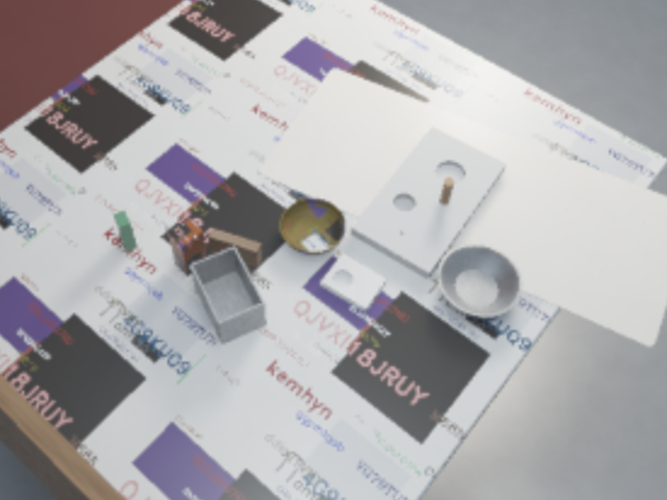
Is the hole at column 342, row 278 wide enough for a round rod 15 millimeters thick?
Yes
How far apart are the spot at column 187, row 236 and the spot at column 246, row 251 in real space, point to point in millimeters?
74 millimeters
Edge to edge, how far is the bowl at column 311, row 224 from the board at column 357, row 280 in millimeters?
11 millimeters
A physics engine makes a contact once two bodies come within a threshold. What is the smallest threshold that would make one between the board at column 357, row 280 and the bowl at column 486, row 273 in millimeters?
60 millimeters
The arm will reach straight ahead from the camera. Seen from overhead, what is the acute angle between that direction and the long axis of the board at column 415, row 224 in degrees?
30°
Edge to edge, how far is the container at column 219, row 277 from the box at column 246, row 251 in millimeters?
10 millimeters
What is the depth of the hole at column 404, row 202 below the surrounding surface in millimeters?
11 millimeters
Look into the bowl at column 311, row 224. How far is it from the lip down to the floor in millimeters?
18 millimeters
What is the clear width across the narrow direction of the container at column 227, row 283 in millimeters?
51 millimeters
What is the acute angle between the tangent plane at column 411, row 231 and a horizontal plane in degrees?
0°
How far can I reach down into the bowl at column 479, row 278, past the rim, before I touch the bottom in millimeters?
21 millimeters
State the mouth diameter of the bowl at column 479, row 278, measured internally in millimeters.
90 millimeters
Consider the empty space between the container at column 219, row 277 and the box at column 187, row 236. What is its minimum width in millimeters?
16 millimeters
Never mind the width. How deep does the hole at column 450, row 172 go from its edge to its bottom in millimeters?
8 millimeters
